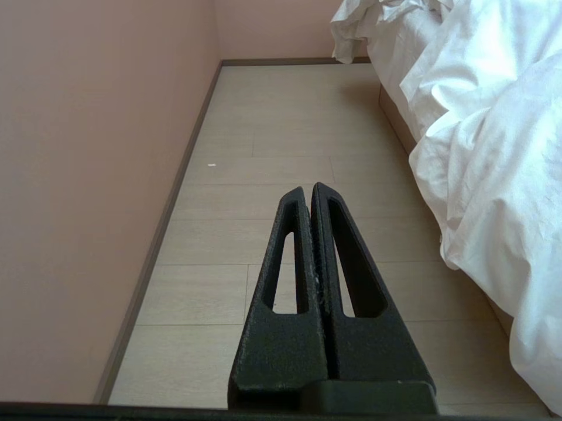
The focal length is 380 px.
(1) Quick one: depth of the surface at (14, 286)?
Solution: ~49.2 centimeters
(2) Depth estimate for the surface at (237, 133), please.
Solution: ~153.6 centimeters
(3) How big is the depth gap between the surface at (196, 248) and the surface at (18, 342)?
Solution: ~61.3 centimeters
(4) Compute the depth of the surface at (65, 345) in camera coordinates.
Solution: ~61.0 centimeters
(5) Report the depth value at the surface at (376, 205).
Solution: ~123.6 centimeters
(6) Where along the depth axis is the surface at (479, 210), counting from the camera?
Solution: ~50.8 centimeters
